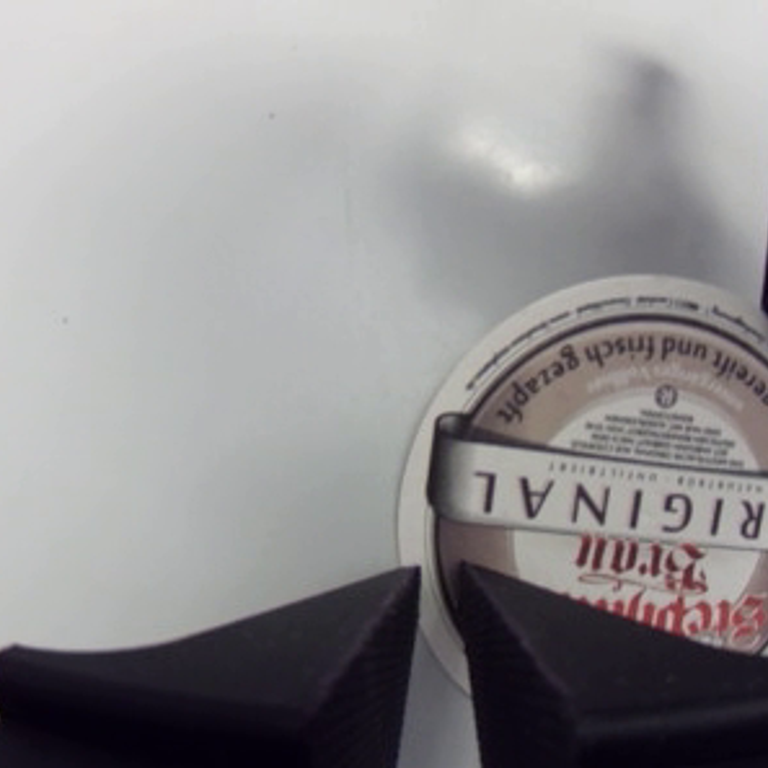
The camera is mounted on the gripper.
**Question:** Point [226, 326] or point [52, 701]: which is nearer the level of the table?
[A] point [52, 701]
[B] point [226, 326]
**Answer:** B

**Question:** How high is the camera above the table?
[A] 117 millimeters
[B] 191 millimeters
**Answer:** A

